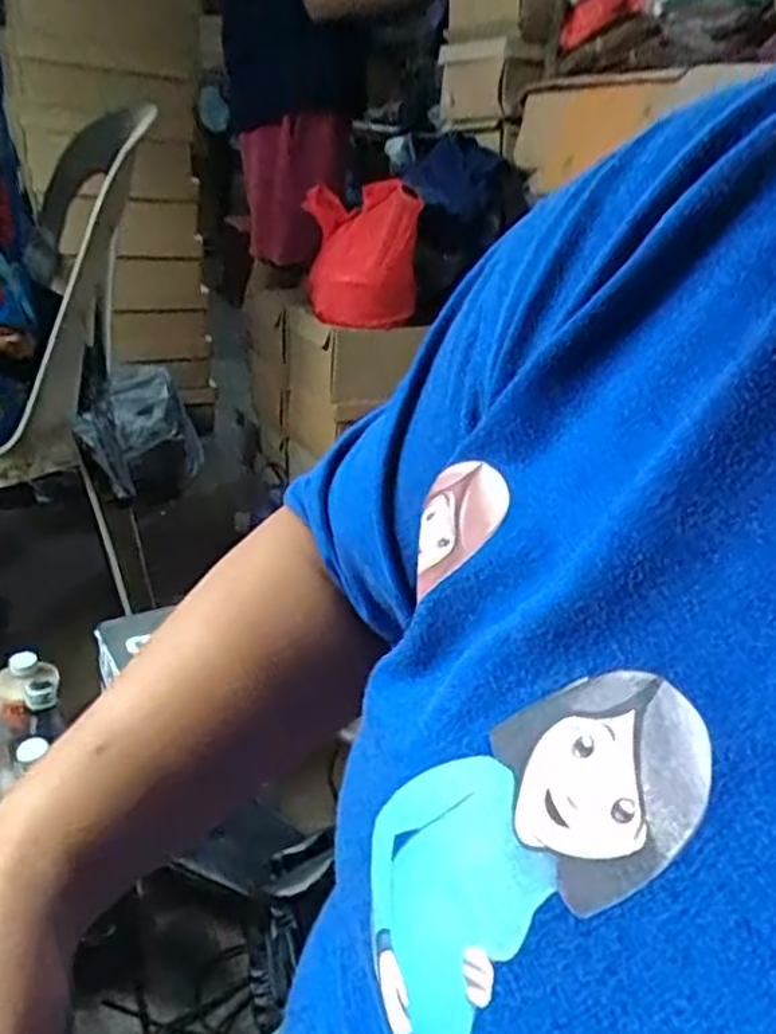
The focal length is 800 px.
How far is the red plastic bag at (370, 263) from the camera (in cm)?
110.3
